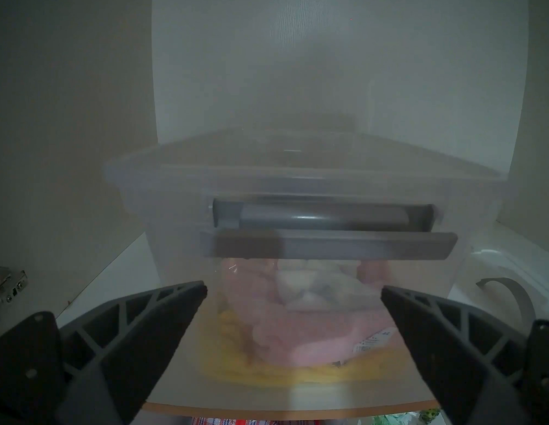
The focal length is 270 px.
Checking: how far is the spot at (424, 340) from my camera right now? I'd estimate 76 millimeters.
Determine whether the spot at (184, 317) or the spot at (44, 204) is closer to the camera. The spot at (184, 317) is closest.
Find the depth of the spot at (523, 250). Its depth is about 506 millimeters.
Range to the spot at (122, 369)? Depth: 64 millimeters.
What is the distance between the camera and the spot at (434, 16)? It's 514 millimeters away.
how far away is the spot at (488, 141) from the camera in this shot Roughly 615 millimeters from the viewpoint.
